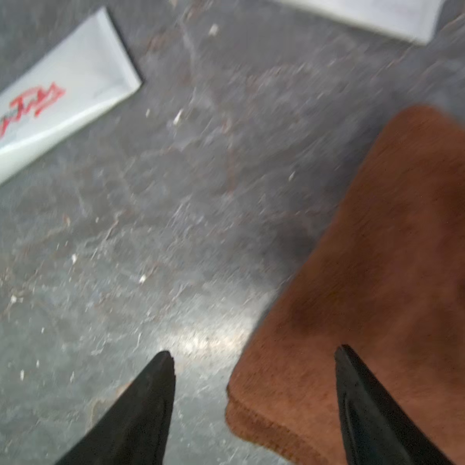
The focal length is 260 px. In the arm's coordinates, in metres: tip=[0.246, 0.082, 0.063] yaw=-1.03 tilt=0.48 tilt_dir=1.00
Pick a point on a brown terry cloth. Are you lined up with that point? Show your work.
Brown terry cloth: pixel (464, 273)
Where the gripper would land: (273, 324)
Error right in the picture ≈ 0.089 m
Error up in the picture ≈ 0.031 m
Picture right, in the arm's axes = (cos(yaw), sin(yaw)) = (cos(-1.03), sin(-1.03)) = (0.515, -0.857)
Picture up, in the arm's axes = (-sin(yaw), cos(yaw)) = (0.857, 0.515)
Move = error right · picture right + error up · picture up = 0.089 · (0.515, -0.857) + 0.031 · (0.857, 0.515) = (0.072, -0.060) m
Goal = tip + move = (0.246, 0.082) + (0.072, -0.060) = (0.318, 0.022) m
Distance to move = √(0.072² + (-0.060)²) = 0.094 m
Lined up (within 0.02 m)? 0.094 ≥ 0.02, so no
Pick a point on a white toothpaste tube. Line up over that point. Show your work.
White toothpaste tube: pixel (84, 78)
Where the gripper would land: (273, 324)
Error right in the picture ≈ -0.115 m
Error up in the picture ≈ 0.130 m
Picture right, in the arm's axes = (cos(yaw), sin(yaw)) = (cos(-1.03), sin(-1.03)) = (0.515, -0.857)
Picture up, in the arm's axes = (-sin(yaw), cos(yaw)) = (0.857, 0.515)
Move = error right · picture right + error up · picture up = -0.115 · (0.515, -0.857) + 0.130 · (0.857, 0.515) = (0.052, 0.166) m
Goal = tip + move = (0.246, 0.082) + (0.052, 0.166) = (0.298, 0.248) m
Distance to move = √(0.052² + 0.166²) = 0.174 m
Lined up before moving (within 0.02 m)? 0.174 ≥ 0.02, so no
